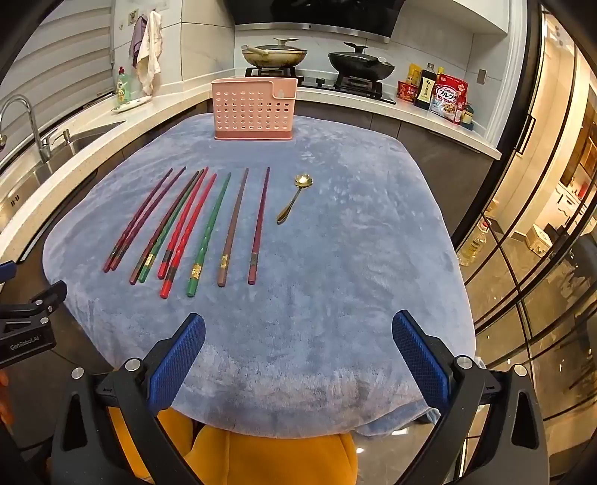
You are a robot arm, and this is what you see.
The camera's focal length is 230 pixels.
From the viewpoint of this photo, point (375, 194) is 38 cm away.
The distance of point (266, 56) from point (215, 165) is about 79 cm.
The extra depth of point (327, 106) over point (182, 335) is 68 cm.
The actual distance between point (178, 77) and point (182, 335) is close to 110 cm.
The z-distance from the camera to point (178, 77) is 69 cm.
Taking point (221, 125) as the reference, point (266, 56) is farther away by 30 cm.
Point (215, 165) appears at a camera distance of 39 cm.
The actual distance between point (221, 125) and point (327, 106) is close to 50 cm.
